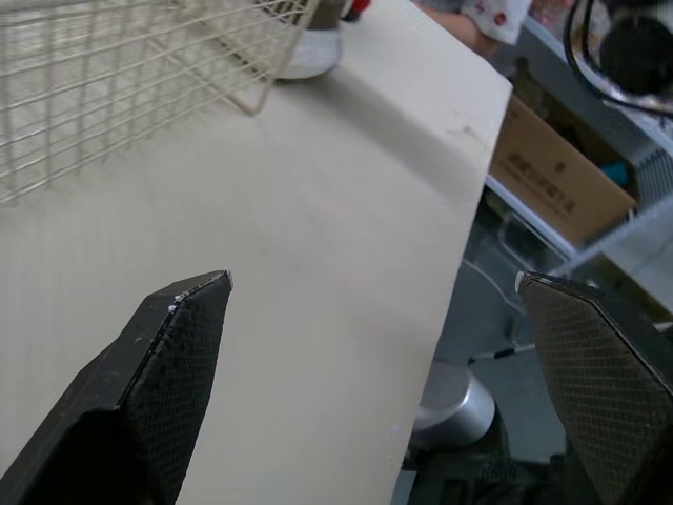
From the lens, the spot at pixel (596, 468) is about 7.0 centimeters away.
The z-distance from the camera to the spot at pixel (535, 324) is 9.3 centimeters.
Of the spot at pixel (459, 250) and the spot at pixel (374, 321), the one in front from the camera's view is the spot at pixel (374, 321).
